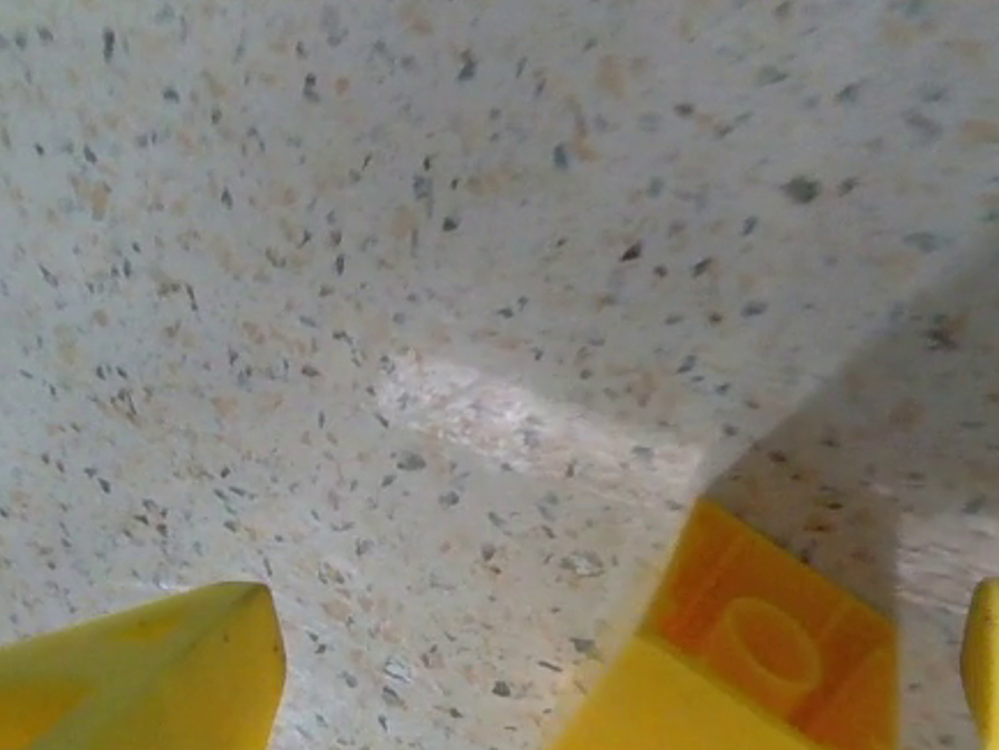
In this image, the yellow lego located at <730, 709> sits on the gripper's right.
